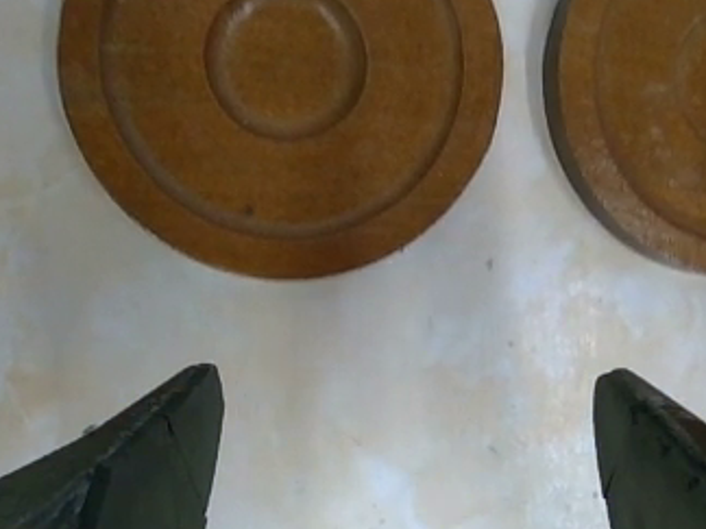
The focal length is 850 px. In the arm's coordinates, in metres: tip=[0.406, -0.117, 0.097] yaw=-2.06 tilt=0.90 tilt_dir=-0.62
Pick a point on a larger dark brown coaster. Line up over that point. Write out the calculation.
Larger dark brown coaster: at (284, 57)
Going straight down, the gripper lands at: (363, 360)
Error right in the picture ≈ -0.021 m
Error up in the picture ≈ 0.077 m
Picture right, in the arm's axes = (cos(yaw), sin(yaw)) = (cos(-2.06), sin(-2.06)) = (-0.470, -0.883)
Picture up, in the arm's axes = (-sin(yaw), cos(yaw)) = (0.883, -0.470)
Move = error right × picture right + error up × picture up = -0.021 × (-0.470, -0.883) + 0.077 × (0.883, -0.470) = (0.078, -0.018) m
Goal = tip + move = (0.406, -0.117) + (0.078, -0.018) = (0.484, -0.135) m
Length of the move = √(0.078² + (-0.018)²) = 0.080 m
Lined up before the move (within 0.02 m)? 0.080 ≥ 0.02, so no
